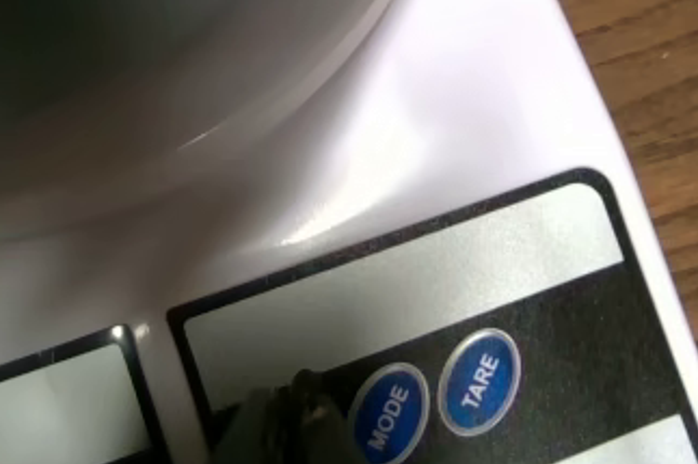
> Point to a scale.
x=556, y=156
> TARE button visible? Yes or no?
yes
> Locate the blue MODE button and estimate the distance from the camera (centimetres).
x=385, y=419, 10 centimeters
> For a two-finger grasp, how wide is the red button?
not in frame
